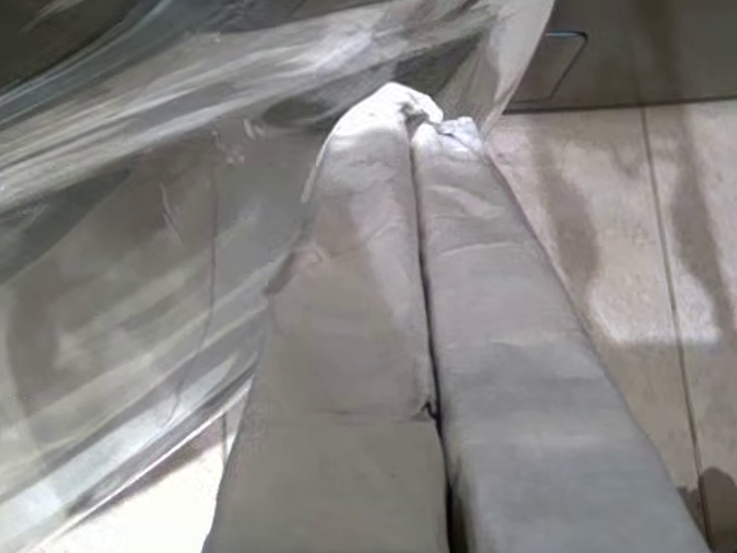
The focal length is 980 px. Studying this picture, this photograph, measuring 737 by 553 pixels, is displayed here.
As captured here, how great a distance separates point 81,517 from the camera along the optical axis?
0.722 metres

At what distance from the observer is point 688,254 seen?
772 mm

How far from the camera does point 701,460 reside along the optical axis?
2.411 ft

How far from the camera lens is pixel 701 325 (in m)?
0.759

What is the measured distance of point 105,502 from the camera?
71.6cm

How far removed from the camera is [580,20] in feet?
2.061

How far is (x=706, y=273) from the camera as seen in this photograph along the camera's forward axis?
2.526 ft

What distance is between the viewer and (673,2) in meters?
0.616
